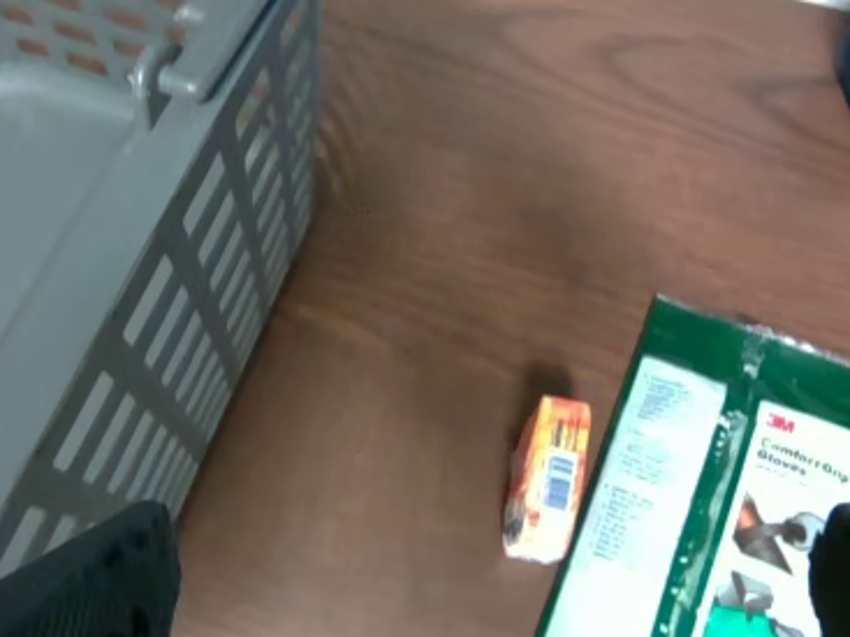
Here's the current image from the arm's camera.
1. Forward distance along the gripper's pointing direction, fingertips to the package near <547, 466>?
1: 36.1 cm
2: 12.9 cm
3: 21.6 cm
3
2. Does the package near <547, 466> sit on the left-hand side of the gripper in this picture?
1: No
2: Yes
1
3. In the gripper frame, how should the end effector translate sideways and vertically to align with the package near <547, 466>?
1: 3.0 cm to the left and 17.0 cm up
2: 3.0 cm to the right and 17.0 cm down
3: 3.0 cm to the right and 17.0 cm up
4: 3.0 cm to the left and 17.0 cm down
2
